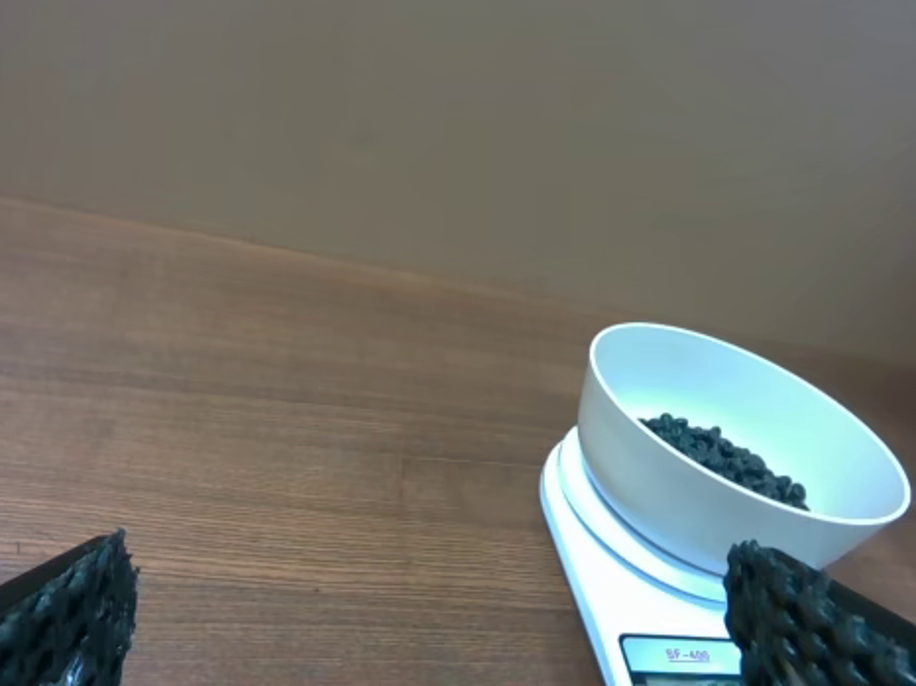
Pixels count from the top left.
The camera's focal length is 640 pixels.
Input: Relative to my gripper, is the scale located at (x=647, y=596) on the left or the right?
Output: right
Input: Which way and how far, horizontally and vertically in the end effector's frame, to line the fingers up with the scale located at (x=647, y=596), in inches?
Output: 3.9 in right, 6.8 in down
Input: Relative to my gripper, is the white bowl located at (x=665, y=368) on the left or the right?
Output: right
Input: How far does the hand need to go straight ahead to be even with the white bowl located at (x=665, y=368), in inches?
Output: 11.4 in
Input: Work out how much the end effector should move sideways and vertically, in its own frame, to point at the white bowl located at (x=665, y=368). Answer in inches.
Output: 5.5 in right, 4.6 in down
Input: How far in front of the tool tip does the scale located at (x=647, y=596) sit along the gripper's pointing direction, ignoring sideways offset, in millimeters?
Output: 154 mm
